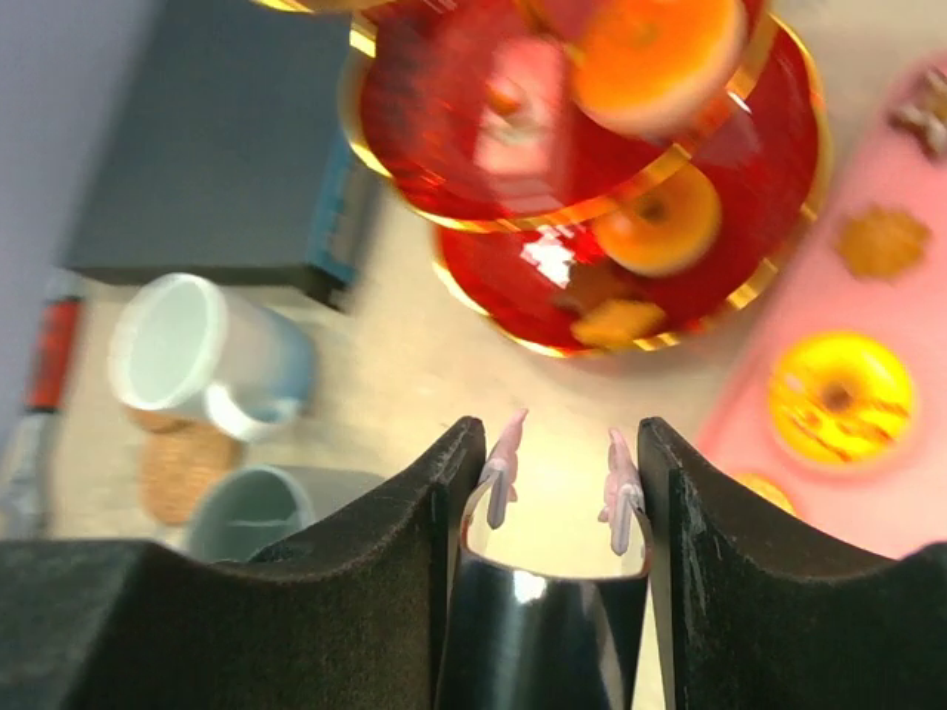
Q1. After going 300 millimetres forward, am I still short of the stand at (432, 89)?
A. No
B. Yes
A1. A

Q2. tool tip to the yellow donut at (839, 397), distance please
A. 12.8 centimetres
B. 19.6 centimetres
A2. B

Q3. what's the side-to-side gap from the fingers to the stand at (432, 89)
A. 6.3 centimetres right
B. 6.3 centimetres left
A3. B

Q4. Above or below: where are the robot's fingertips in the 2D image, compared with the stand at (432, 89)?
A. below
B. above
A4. A

